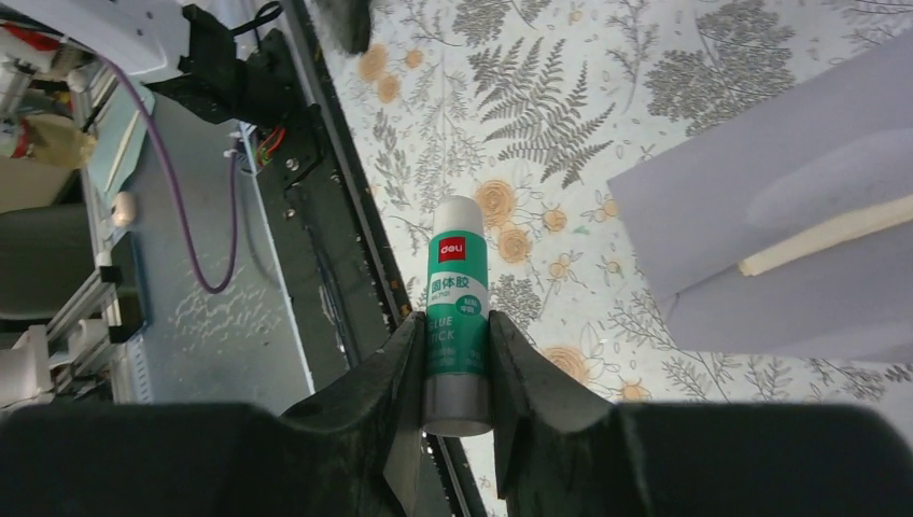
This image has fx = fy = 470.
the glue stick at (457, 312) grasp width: 2 centimeters.
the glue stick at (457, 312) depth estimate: 13 centimeters.
